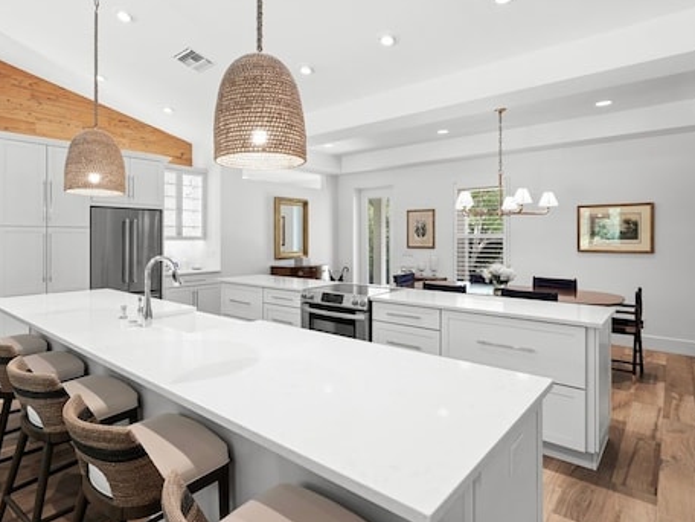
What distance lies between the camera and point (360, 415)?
1166mm

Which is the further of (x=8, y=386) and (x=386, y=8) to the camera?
(x=386, y=8)

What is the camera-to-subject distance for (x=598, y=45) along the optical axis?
9.89ft

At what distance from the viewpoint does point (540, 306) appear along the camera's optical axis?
9.69 ft

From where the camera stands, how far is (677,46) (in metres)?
2.76

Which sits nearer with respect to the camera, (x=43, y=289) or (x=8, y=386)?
(x=8, y=386)

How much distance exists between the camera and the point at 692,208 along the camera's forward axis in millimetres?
5066

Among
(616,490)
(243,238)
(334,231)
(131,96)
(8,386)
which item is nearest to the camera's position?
(8,386)

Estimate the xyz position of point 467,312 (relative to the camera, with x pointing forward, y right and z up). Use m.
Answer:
(2.82, 0.76, -0.33)

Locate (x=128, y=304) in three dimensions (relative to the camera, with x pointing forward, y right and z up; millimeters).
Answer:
(2825, -1512, -297)

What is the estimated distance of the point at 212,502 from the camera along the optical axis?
1.67m

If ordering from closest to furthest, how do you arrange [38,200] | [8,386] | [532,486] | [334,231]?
[532,486] < [8,386] < [38,200] < [334,231]

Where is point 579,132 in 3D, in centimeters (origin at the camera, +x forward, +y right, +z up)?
(526, 273, 153)

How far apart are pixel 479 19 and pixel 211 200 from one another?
427 cm

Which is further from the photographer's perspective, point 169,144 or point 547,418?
point 169,144

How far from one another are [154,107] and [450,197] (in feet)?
14.5

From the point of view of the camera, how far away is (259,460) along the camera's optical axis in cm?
141

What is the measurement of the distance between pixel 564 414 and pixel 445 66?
2696 millimetres

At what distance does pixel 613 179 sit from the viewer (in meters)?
5.46

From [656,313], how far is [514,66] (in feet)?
12.1

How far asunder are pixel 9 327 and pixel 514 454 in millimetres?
4658

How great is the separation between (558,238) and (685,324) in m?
1.61

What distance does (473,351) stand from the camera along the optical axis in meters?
2.85
